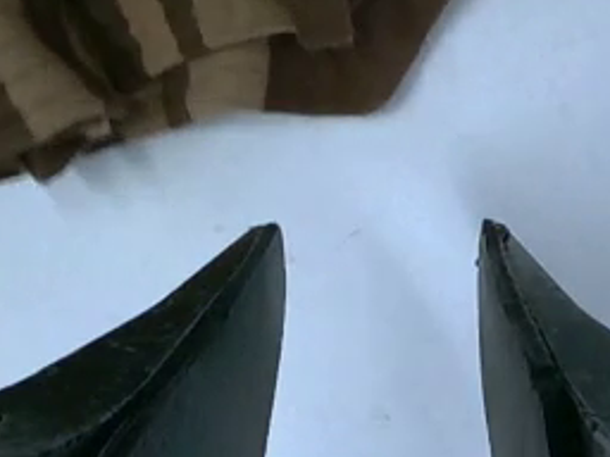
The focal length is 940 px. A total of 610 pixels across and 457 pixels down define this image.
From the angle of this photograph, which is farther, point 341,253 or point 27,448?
point 341,253

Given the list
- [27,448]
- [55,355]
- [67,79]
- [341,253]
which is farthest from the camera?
[55,355]

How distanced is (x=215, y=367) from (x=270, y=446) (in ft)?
0.490

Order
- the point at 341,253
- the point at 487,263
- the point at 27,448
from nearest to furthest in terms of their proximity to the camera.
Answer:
the point at 27,448, the point at 487,263, the point at 341,253

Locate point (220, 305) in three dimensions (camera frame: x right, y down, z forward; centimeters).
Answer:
(-1.0, 0.9, 11.2)

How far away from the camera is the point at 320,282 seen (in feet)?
0.749

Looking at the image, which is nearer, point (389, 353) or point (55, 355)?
point (389, 353)

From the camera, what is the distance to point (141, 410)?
84 mm

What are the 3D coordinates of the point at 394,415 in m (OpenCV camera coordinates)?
(0.023, 0.046, 0.238)

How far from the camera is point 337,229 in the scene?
22.2 centimetres

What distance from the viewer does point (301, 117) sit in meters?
0.213

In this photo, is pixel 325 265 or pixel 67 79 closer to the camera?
pixel 67 79

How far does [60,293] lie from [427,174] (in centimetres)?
10.0

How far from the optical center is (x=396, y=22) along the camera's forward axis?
19.4 cm

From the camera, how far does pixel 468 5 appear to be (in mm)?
194

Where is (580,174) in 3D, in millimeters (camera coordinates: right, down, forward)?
(61, -12, 202)

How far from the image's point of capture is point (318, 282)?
0.228 meters

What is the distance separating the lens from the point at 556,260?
21.2 centimetres

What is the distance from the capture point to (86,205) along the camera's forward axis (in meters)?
0.236

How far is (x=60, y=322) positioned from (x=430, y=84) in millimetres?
116

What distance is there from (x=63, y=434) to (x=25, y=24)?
136 mm

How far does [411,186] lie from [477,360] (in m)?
0.047

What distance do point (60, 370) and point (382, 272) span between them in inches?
5.28
